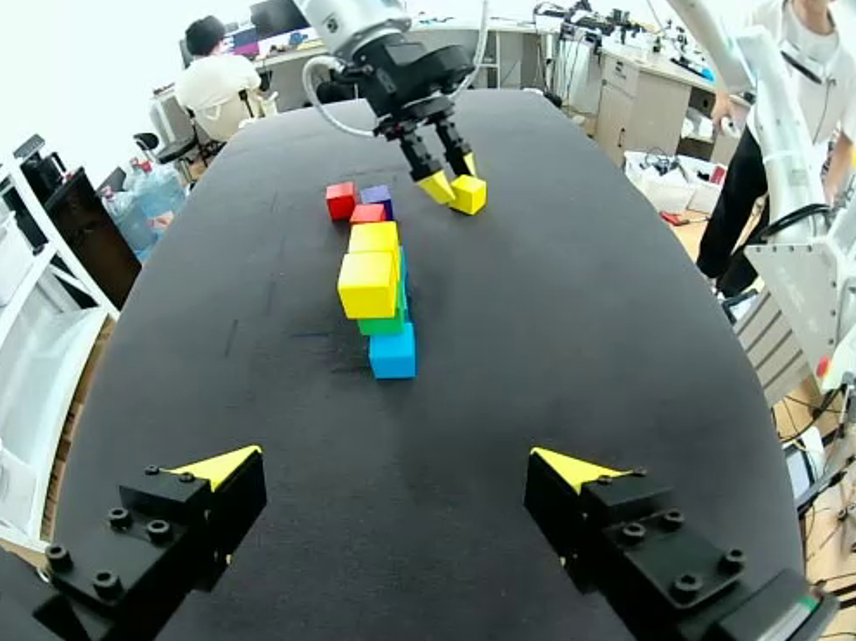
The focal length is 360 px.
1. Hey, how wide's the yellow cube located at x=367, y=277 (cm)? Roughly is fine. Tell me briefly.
The yellow cube located at x=367, y=277 measures 3 centimeters across.
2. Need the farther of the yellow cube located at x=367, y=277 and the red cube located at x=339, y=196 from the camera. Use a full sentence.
Out of the yellow cube located at x=367, y=277 and the red cube located at x=339, y=196, the one further from the camera is the red cube.
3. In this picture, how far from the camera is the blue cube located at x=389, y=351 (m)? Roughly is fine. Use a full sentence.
The distance from the camera to the blue cube located at x=389, y=351 is 0.25 meters.
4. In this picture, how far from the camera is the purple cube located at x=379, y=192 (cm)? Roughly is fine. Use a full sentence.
Seen from the camera, the purple cube located at x=379, y=192 lies at a depth of 38 centimeters.
